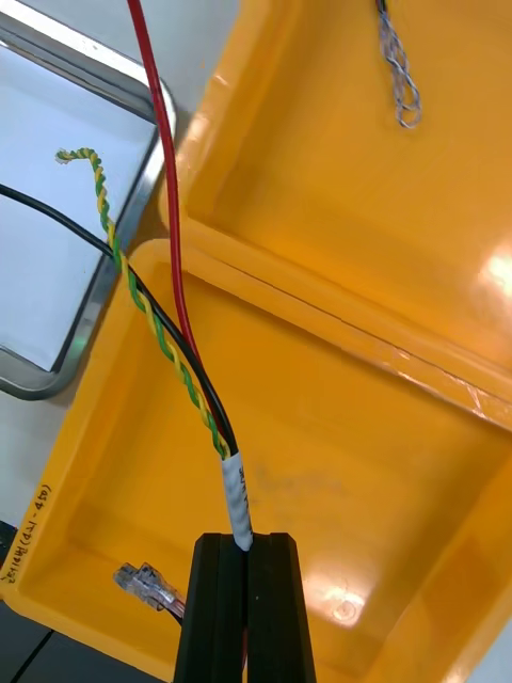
the point at [163, 502] range from camera:
363 mm
farther from lens, the point at [154, 537] or the point at [281, 174]:
The point at [154, 537]
the point at [163, 502] / the yellow bin @ [352, 426] distance:
174 mm
distance between the point at [177, 27] and the point at [281, 174]:
128 mm
